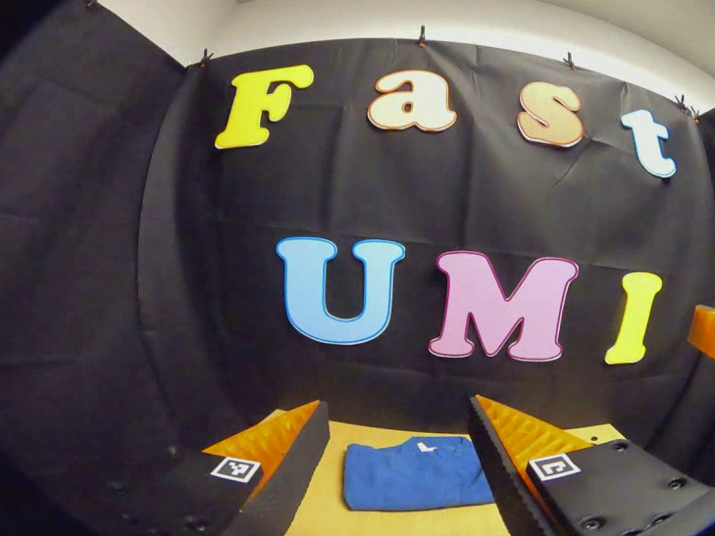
The z-distance from the camera to pixel <429, 431> is 79 cm.
The 3D distance between pixel <369, 381> and pixel <516, 236> comes to 58 cm.
Pixel <325, 275> appears at a camera distance of 79 cm.
The camera's distance to pixel <369, 381> comes out to 80 cm.
From where the picture was taken, pixel <516, 236> is about 68 cm away.
Measured point to point, pixel <429, 431> and pixel <475, 133> are 94 cm apart.
